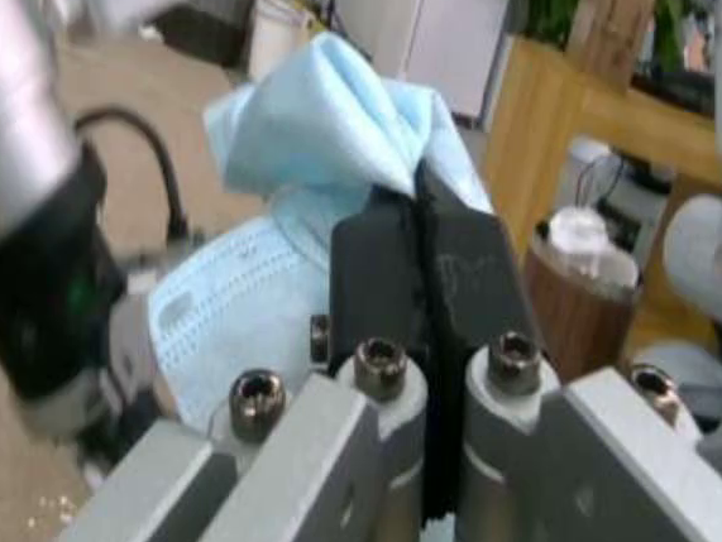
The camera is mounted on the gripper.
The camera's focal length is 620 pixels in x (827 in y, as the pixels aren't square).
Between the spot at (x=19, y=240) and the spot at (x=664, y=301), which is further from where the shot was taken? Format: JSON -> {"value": "spot at (x=664, y=301)"}
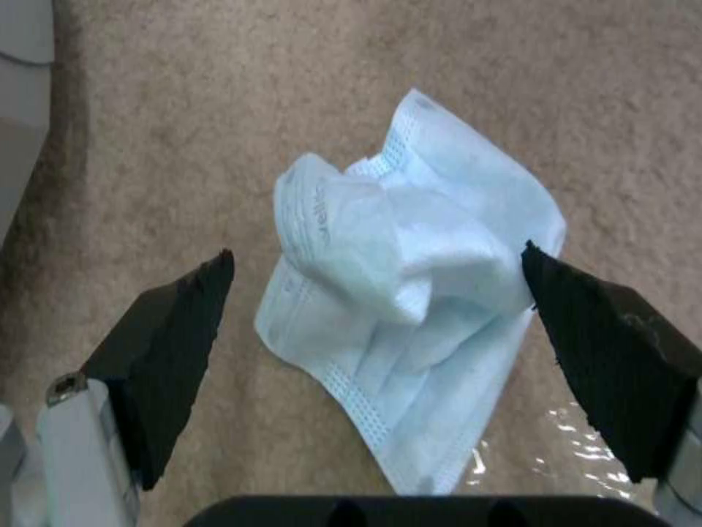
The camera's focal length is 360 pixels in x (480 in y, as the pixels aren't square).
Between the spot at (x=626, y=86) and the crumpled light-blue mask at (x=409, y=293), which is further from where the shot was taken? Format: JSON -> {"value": "spot at (x=626, y=86)"}
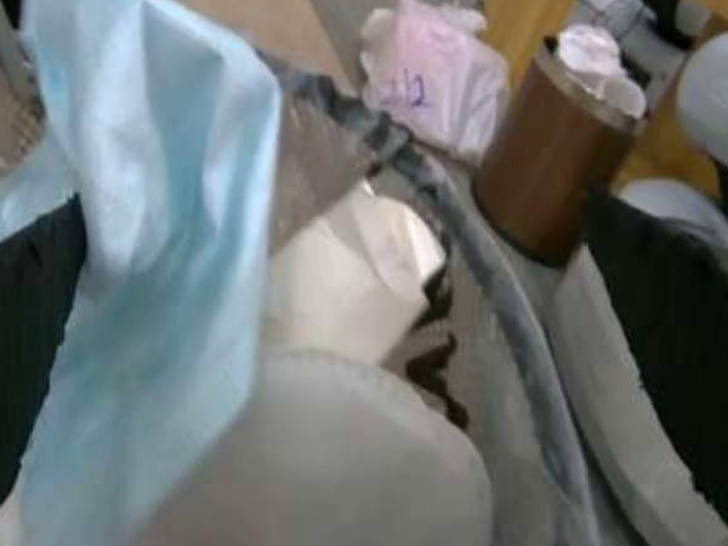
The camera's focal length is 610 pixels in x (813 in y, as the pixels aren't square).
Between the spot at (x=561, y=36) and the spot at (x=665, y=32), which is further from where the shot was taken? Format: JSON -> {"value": "spot at (x=665, y=32)"}
